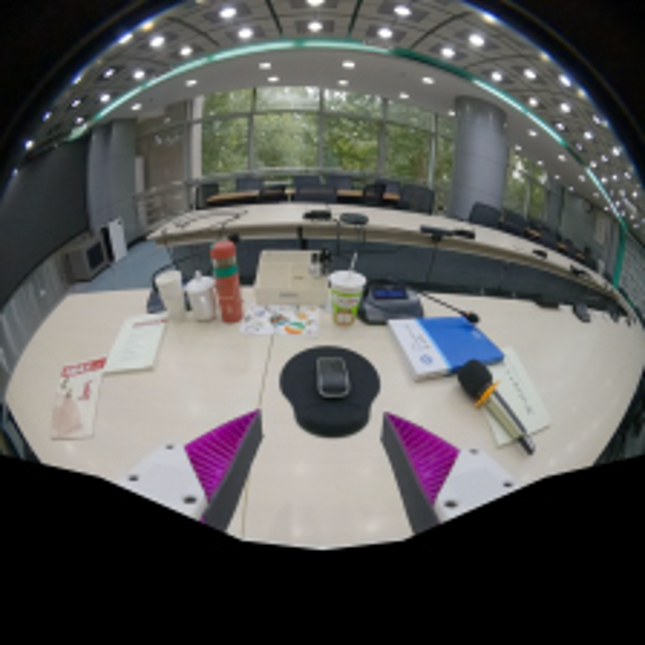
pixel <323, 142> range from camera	164.4 inches
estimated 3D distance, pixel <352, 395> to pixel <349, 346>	6.2 inches
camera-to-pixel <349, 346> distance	24.4 inches
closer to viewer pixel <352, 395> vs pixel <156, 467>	pixel <156, 467>
